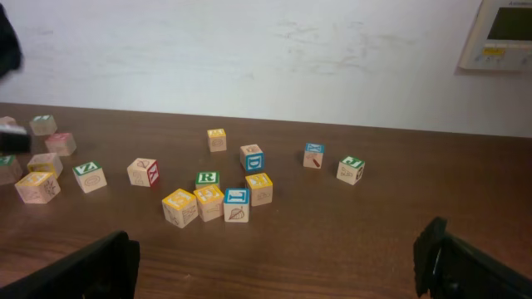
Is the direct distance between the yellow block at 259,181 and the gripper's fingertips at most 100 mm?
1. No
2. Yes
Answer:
1
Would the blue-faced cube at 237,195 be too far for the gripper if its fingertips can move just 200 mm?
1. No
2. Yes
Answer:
2
